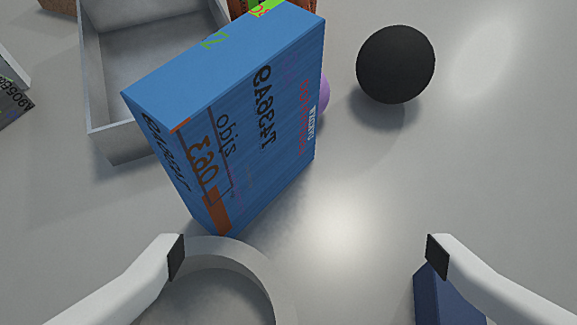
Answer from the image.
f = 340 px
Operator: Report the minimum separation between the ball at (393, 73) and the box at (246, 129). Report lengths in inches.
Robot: 2.4 inches
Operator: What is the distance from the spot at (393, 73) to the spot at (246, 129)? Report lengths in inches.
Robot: 5.0 inches
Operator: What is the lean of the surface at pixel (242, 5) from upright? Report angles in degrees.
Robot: 3 deg
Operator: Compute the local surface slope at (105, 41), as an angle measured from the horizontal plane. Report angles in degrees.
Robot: 0 deg
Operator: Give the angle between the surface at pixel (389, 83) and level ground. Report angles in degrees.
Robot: 77 deg
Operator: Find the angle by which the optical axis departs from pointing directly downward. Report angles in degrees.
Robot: 34 deg
